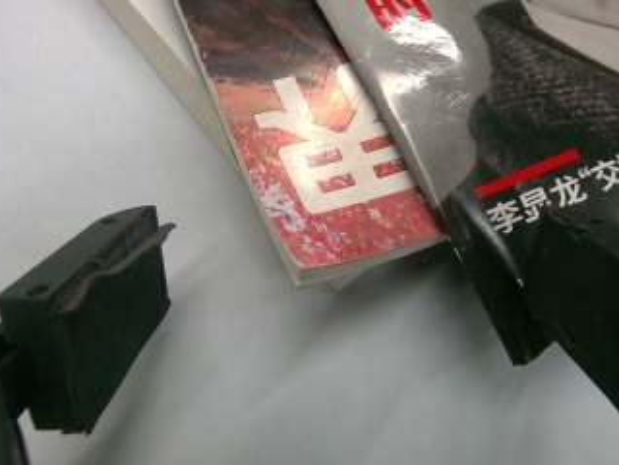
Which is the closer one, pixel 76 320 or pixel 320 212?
pixel 76 320

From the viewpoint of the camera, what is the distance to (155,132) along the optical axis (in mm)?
133

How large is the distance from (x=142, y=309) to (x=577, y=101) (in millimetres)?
124

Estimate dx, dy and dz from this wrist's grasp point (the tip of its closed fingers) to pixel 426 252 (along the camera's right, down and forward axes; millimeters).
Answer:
(23, 0, 15)

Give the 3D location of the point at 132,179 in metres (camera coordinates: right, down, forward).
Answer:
(-0.052, -0.016, 0.123)

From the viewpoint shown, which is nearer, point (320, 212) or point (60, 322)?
point (60, 322)

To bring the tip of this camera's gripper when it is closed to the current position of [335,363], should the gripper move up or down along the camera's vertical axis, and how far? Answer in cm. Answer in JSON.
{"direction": "down", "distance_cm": 2.7}

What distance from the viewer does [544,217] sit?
0.271 ft

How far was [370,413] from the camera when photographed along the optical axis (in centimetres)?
10.2

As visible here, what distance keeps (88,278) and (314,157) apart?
0.055 metres

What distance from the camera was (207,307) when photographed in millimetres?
108

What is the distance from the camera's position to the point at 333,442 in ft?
0.319

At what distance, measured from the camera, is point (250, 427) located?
0.315ft

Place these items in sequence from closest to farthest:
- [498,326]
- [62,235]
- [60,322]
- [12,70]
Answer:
[60,322], [498,326], [62,235], [12,70]

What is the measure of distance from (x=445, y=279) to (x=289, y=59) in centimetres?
7.7

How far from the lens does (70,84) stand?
137 millimetres

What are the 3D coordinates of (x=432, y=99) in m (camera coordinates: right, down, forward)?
(0.033, -0.035, 0.111)

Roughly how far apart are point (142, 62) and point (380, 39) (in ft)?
0.275

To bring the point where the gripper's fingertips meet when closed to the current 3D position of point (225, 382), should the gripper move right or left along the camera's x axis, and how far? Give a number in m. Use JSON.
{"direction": "left", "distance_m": 0.033}

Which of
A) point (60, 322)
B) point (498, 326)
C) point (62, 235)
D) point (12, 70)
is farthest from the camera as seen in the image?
point (12, 70)

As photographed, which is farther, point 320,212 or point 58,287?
point 320,212

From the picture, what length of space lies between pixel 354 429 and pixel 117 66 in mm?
136

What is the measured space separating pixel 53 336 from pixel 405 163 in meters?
0.081

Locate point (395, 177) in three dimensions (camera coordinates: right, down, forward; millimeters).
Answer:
(21, -13, 102)

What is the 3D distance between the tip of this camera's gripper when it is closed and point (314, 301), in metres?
0.017

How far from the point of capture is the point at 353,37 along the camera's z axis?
0.117 meters

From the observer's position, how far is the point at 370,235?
0.093 metres
